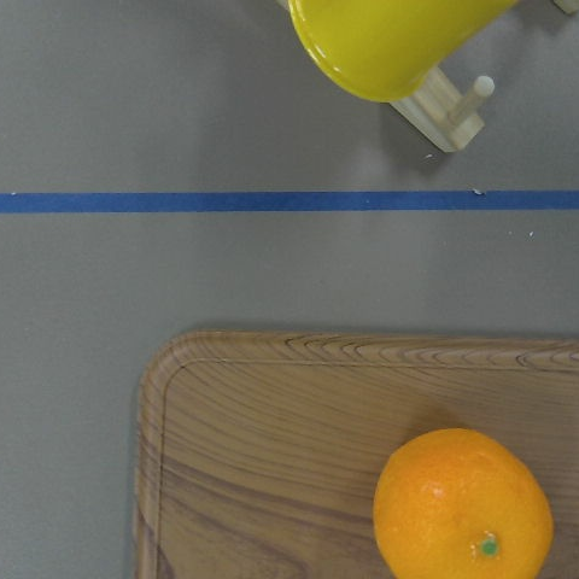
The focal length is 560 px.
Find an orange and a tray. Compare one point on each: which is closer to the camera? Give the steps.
Orange: pixel (460, 509), depth ≈ 22.6 cm
Tray: pixel (270, 431), depth ≈ 27.6 cm
Comparison: 22.6 < 27.6
Closer: orange
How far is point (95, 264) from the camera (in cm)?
28.9
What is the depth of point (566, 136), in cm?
29.8
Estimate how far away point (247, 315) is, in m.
0.29
